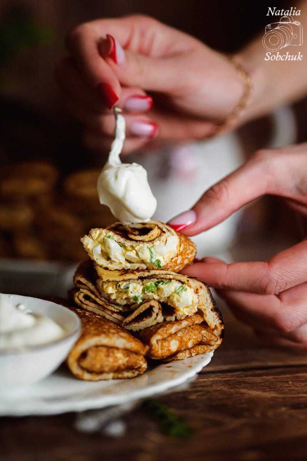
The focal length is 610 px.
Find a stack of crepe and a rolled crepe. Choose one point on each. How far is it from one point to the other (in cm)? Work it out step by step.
Stack of crepe: at (149, 290), depth ≈ 32.0 cm
Rolled crepe: at (144, 297), depth ≈ 32.2 cm
Offset in the image plane ≈ 0.5 cm
Depth offset = 32.2 - 32.0 = 0.2 cm
Distance = √(offset in the image plane² + depth offset²) = √(0.5² + 0.2²) = 0.5 cm
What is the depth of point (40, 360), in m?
0.264
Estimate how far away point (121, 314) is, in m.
0.328
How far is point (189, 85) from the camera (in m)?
0.475
